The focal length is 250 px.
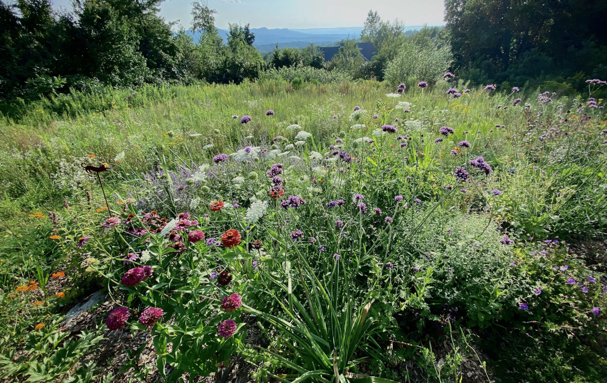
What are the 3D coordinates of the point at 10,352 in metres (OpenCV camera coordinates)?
(-1.59, 0.87, 1.34)

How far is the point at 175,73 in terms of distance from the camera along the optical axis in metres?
18.8

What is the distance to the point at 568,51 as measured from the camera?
543 inches

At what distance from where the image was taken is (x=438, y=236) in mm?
1851

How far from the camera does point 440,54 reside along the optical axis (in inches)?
479

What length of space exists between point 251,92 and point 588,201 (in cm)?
854

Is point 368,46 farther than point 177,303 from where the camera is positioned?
Yes

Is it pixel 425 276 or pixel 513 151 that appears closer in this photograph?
pixel 425 276

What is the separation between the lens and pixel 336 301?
1484 mm

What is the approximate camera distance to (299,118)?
5035 millimetres

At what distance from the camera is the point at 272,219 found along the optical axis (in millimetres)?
1927

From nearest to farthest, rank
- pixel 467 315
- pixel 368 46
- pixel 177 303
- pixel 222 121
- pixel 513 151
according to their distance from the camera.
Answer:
pixel 177 303 → pixel 467 315 → pixel 513 151 → pixel 222 121 → pixel 368 46

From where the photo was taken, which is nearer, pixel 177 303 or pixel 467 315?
pixel 177 303

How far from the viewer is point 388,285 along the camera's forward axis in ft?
5.05

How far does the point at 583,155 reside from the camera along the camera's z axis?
2795 mm

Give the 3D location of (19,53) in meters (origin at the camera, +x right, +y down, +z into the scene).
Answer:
(-13.35, -6.51, 11.63)

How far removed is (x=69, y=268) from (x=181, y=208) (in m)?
0.98

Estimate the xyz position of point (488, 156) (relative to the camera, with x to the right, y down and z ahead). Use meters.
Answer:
(2.68, -0.51, 3.58)

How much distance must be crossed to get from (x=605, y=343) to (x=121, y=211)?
144 inches

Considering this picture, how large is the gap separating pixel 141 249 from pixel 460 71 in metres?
22.0

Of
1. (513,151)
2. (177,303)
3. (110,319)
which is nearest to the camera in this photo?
(110,319)

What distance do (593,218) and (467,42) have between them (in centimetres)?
2154

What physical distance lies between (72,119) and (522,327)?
30.0 ft
